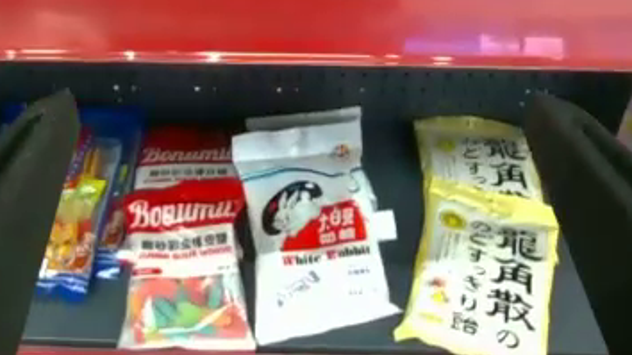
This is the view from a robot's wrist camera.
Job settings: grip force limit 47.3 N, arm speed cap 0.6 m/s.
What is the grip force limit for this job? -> 47.3 N
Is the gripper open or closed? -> The gripper is open, with its two dark fingers spread wide apart.
At what distance from the camera does the yellow sachet at pixel <490, 254> appear? Answer in millimeters. Leave out the unit. -> 607
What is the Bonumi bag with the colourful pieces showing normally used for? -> It holds sweets for people to eat as a snack.
Report the point-to-point distance between the flat white sachet at pixel <307, 247> and the yellow sachet at pixel <490, 254>. Answer in millimeters. Leave out the unit. -> 180
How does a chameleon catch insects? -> A chameleon shoots out its long, sticky tongue to catch insects.
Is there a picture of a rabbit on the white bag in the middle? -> Yes, there is.
